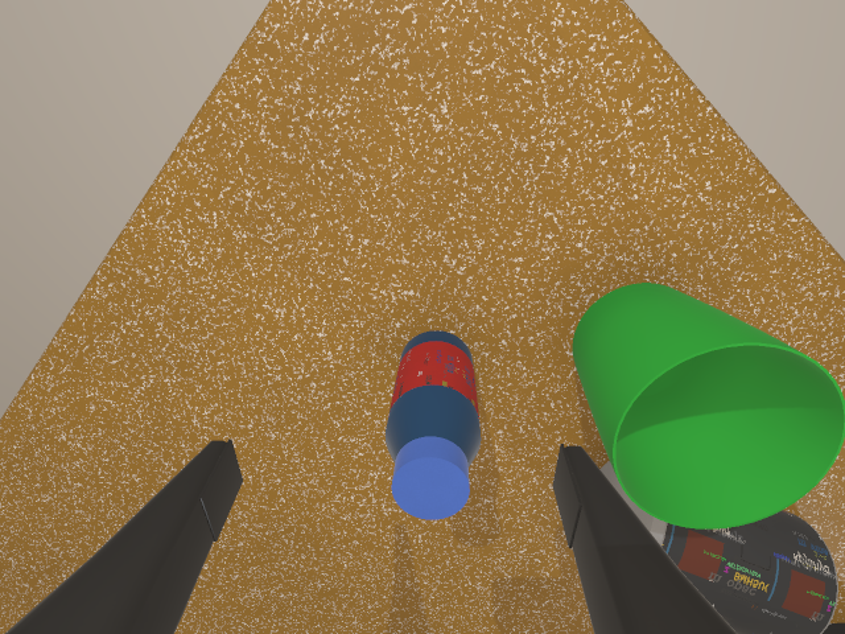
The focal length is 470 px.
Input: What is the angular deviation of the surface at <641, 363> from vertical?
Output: 3 degrees
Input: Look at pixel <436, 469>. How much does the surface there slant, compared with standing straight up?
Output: 90 degrees
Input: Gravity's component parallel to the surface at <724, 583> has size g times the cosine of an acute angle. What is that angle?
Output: 75 degrees
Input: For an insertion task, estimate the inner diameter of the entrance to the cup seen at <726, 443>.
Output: 0.083 meters
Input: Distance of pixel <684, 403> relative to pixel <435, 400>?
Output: 0.151 meters
